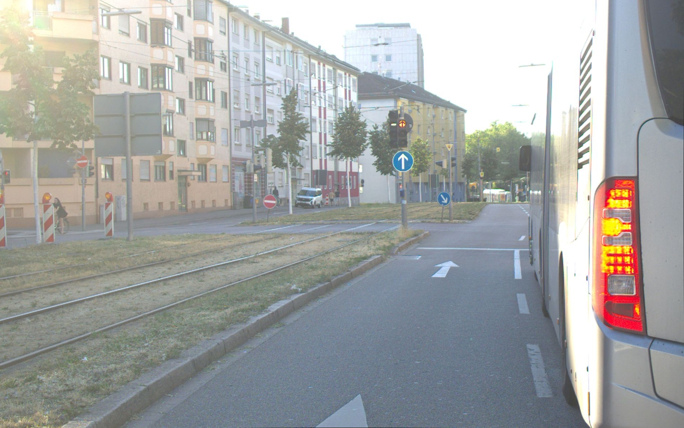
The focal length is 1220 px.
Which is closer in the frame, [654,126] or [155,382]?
[654,126]

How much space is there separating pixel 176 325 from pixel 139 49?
59376 millimetres

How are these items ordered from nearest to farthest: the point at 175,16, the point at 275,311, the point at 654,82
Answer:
the point at 654,82 < the point at 275,311 < the point at 175,16

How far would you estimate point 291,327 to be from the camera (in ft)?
43.6

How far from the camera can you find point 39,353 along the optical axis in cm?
1133

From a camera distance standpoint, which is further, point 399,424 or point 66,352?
point 66,352

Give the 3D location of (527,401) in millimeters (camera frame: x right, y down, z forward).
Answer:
(1357, 1381, 8841)

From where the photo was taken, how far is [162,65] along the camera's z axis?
7469 cm

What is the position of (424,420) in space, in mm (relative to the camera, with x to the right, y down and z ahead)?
(567, 1400, 8170)

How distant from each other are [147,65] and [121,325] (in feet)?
196

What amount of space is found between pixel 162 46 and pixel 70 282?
55.7 meters

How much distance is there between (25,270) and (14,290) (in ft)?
15.3

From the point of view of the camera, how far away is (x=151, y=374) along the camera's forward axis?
30.3 ft

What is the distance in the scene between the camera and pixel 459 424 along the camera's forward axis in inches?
315

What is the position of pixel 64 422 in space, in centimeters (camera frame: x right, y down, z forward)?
(-166, 128, 737)

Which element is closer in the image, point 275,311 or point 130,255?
point 275,311

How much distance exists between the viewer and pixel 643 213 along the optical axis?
520 centimetres

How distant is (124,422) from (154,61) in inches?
2640

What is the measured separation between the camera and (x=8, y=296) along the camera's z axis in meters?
17.8

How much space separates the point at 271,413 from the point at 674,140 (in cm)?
406

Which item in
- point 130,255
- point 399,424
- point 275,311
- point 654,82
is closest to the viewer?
point 654,82

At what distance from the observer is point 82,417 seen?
7482mm

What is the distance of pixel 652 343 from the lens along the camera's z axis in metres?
5.22
